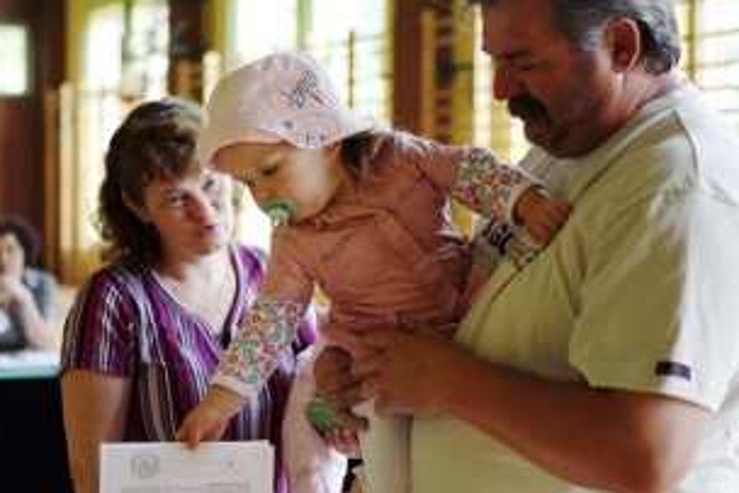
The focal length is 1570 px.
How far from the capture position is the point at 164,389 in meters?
2.39

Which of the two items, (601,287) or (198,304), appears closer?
(601,287)

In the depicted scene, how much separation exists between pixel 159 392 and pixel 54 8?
55.0 feet

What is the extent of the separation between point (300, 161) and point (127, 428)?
2.15 ft

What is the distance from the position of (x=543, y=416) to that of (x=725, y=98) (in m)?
7.63

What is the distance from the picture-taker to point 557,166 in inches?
71.2

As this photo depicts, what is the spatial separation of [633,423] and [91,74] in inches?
676

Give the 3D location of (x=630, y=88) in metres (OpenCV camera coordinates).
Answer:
(0.27, -0.16, 1.63)

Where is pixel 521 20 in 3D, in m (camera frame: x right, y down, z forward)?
(0.15, -0.22, 1.58)

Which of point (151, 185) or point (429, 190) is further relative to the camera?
point (151, 185)

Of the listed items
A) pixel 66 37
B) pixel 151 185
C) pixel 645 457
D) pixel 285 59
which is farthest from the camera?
pixel 66 37

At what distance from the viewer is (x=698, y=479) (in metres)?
1.61

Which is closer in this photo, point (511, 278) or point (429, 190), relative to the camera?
point (511, 278)

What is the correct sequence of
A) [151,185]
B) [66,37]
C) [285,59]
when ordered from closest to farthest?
[285,59]
[151,185]
[66,37]

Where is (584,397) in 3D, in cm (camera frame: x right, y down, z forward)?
(20, 14, 148)

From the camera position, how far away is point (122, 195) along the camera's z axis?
2.49 metres

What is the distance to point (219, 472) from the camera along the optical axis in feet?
5.54

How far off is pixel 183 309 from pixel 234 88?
0.63 m

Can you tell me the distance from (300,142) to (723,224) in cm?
62

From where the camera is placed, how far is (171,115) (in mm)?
2465

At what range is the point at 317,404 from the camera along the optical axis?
2.33 metres

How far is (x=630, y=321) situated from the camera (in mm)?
1449

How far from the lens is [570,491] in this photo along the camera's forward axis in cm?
158
